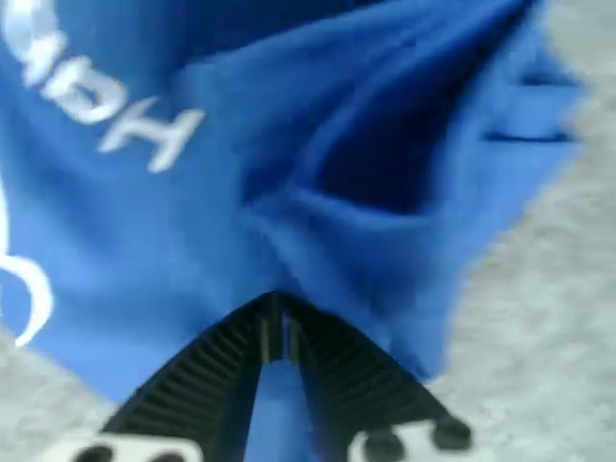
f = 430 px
Depth reading at the surface at column 148, row 355, in mm? A rough figure will do. 131
Give me the depth of the surface at column 117, row 340. (Unit: mm) A rough figure will do. 129
Compute the depth of the surface at column 74, row 250 in camera coordinates. (Unit: mm) A rough figure will do. 124
Depth reading at the surface at column 180, row 157, in mm? A rough figure will do. 119
